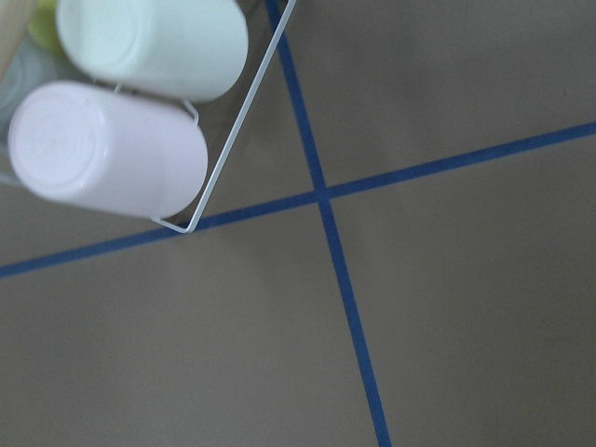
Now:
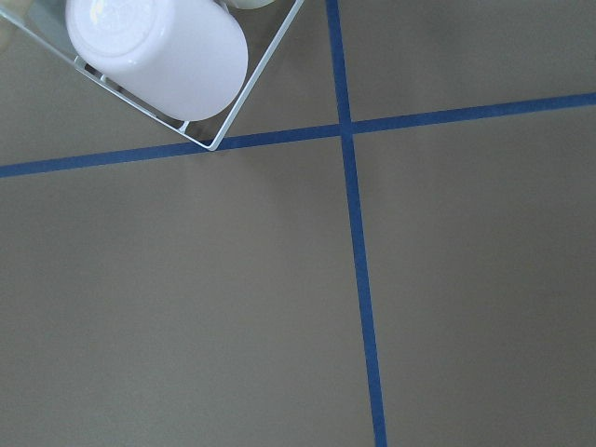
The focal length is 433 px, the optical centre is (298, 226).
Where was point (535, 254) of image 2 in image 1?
[533, 301]
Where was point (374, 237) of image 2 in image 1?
[365, 302]
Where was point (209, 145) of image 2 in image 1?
[186, 228]
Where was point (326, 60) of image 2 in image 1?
[293, 129]
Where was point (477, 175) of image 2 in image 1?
[461, 226]
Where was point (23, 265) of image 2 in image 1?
[15, 369]
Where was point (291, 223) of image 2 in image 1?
[278, 297]
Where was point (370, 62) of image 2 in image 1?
[337, 126]
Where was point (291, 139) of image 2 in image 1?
[268, 211]
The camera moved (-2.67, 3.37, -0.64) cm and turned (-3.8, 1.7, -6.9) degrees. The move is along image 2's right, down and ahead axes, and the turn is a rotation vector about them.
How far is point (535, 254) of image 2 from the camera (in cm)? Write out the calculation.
In image 1: (533, 301)
Lens distortion: small
Corrected for the turn = (533, 301) rotated by (3.8, -1.7, 6.9) degrees = (505, 297)
Disparity in y = 297 − 254 = 43 px
Pixels from centre = 297 − 226 = 71 px
Depth = (focal length × move down − pixels from centre × move ahead) / disparity = (433 × 3.37 − 71 × (-0.64)) / 43 = (1459.21 − (-45.44)) / 43 = 1504.65 / 43 = 35.0 cm
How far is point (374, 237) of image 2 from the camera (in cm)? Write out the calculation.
In image 1: (365, 302)
Lens distortion: small
Corrected for the turn = (365, 302) rotated by (3.8, -1.7, 6.9) degrees = (344, 279)
Disparity in y = 279 − 237 = 42 px
Pixels from centre = 279 − 226 = 53 px
Depth = (focal length × move down − pixels from centre × move ahead) / disparity = (433 × 3.37 − 53 × (-0.64)) / 42 = (1459.21 − (-33.92)) / 42 = 1493.13 / 42 = 35.6 cm
